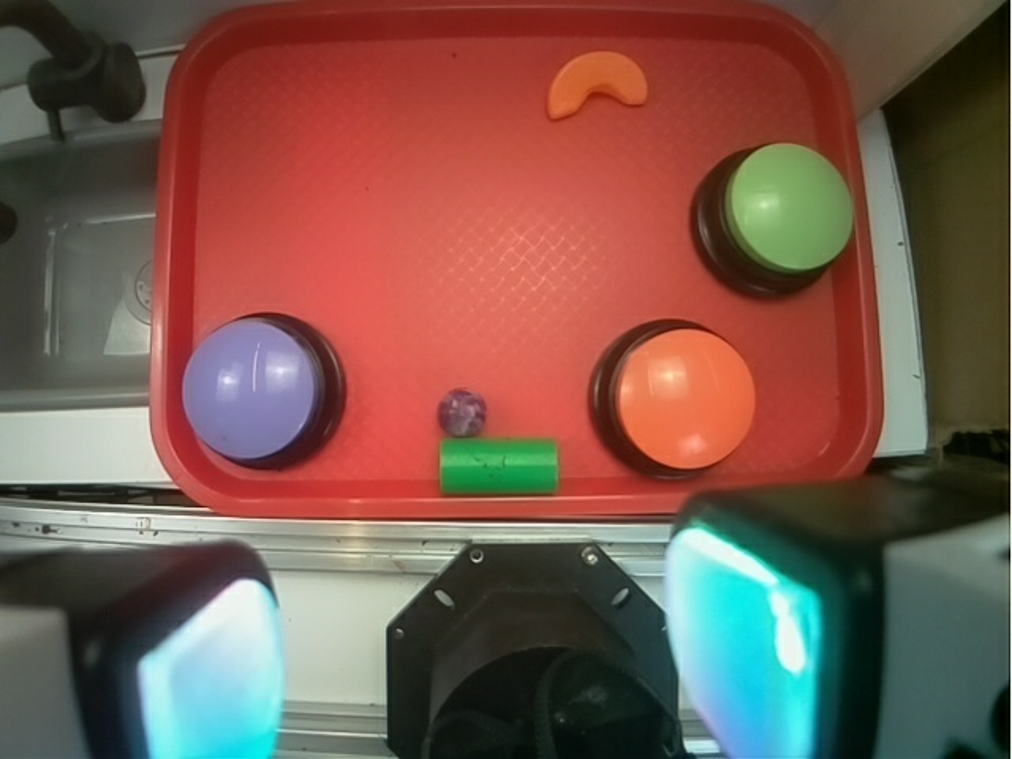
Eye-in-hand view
Would you mind estimating how wide the small dark-purple ball seen at (460, 411) is?
=> approximately 2.5 centimeters
Measure the width of the green cylinder seen at (497, 465) from the image.
=> approximately 2.7 centimeters
how far away is the orange button seen at (683, 399) from the camera in this shot
=> approximately 25.7 centimeters
Estimate the camera's range to the green button seen at (786, 211).
=> approximately 26.8 centimeters
Which is the closer of the two, the orange wedge seen at (596, 84) or the purple button seen at (252, 389)?
=> the purple button
